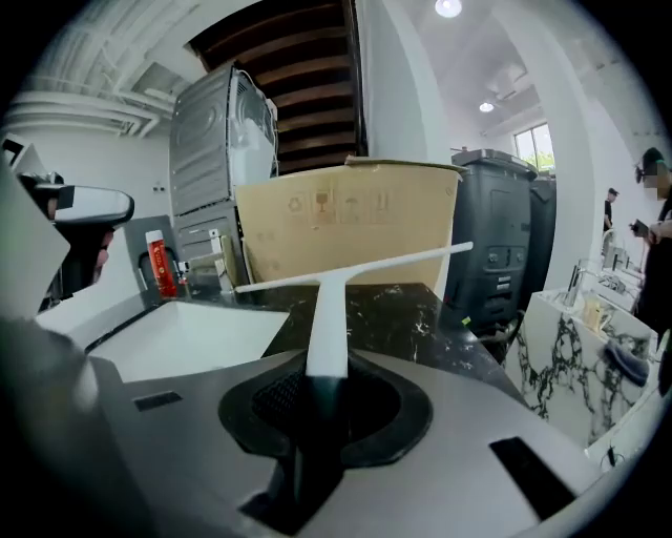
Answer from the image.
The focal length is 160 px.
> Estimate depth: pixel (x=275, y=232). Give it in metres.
0.360 m
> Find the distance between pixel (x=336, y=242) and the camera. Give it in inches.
13.5 in
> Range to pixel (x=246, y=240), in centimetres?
39.0 cm
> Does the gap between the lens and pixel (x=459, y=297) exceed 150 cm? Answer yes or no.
no
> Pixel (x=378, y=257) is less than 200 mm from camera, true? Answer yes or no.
no
